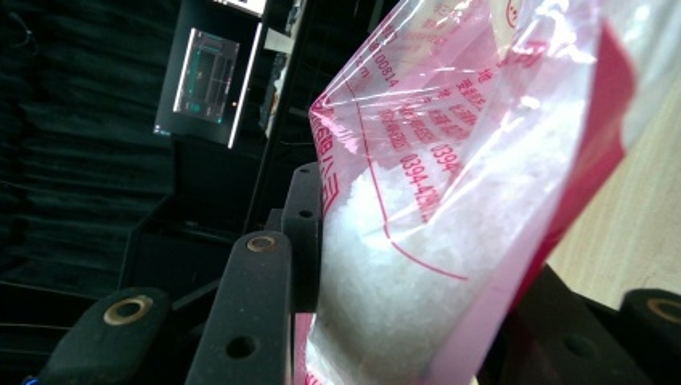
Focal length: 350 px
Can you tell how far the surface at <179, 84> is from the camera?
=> 4.7 feet.
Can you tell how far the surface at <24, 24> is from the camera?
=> 5.0 feet.
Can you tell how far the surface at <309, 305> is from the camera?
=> 0.3 feet.
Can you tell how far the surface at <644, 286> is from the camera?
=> 0.5 feet.
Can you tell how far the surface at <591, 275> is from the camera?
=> 0.6 feet.
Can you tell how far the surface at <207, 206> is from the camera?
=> 5.5 feet.
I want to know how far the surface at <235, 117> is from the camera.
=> 4.9 feet.
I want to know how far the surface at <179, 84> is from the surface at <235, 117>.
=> 0.9 feet.
